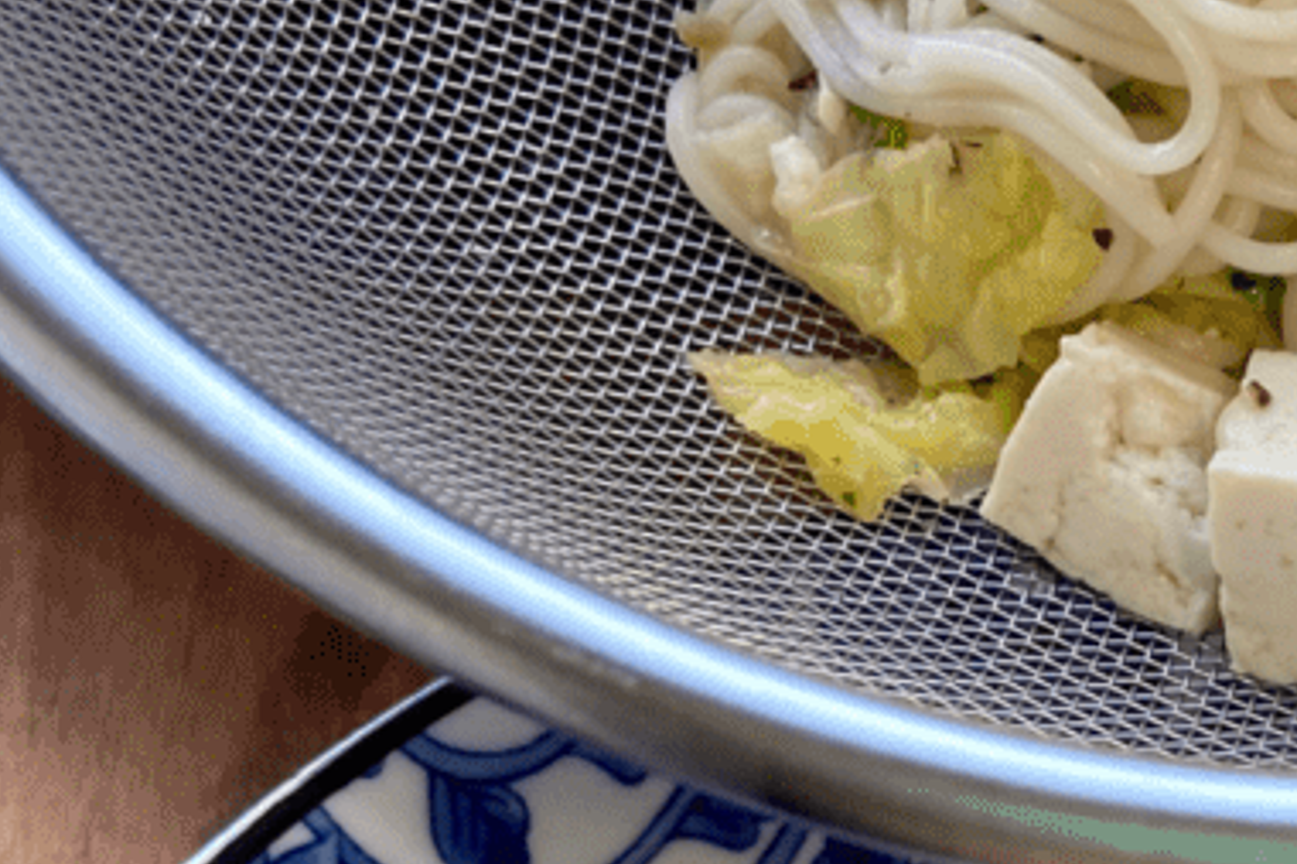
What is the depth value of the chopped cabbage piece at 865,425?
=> It's roughly 12.2 inches from the lens.
